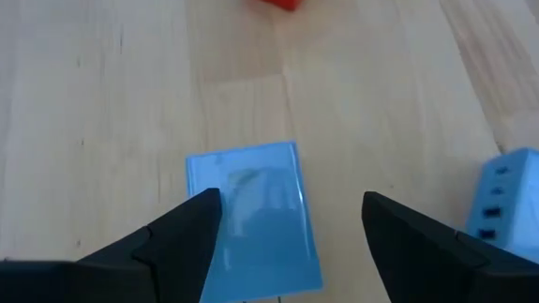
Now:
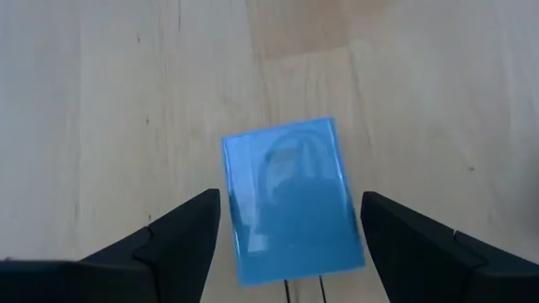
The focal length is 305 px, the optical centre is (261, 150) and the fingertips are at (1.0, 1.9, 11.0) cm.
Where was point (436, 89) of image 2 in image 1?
[359, 114]
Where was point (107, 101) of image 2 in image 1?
[39, 121]
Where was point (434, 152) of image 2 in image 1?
[358, 171]
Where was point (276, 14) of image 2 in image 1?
[215, 41]
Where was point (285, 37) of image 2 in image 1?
[222, 63]
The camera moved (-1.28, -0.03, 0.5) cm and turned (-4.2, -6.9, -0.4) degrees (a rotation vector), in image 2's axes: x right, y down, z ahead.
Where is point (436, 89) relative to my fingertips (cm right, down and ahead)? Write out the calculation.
In image 1: (359, 114)
Lens distortion: small
Corrected for the turn = (359, 114) rotated by (4.2, 6.9, 0.4) degrees = (403, 90)
Disparity in x = 403 - 436 = -33 px
Pixels from centre = 403 - 261 = 142 px
Depth = (focal length · move right - pixels from centre · move ahead) / disparity = (305 · (-1.28) - 142 · 0.5) / (-33) = (-390.4 - 71) / (-33) = -461.4 / (-33) = 14.0 cm
Right of the camera = (x - centre x) · depth / focal length = (436 - 261) · 14.0 / 305 = 8.0 cm
Down from the camera = (y - centre y) · depth / focal length = (89 - 150) · 14.0 / 305 = -2.8 cm
Offset = (right, down, depth) - fingertips = (8.0, -2.8, 14.0) - (1.0, 1.9, 11.0) = (7.0, -4.7, 3.0) cm
Between the fingers? no
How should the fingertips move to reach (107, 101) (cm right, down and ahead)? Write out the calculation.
In image 1: (39, 121)
Lens distortion: small, but the parallax is too slight for a reliable depth
Depth by eye ≈ 15.7 cm
Right of the camera = (x - centre x) · depth / focal length = (107 - 261) · 15.7 / 305 = -7.9 cm
Down from the camera = (y - centre y) · depth / focal length = (101 - 150) · 15.7 / 305 = -2.5 cm
Offset = (right, down, depth) - fingertips = (-7.9, -2.5, 15.7) - (1.0, 1.9, 11.0) = (-8.9, -4.4, 4.7) cm
Between the fingers? no
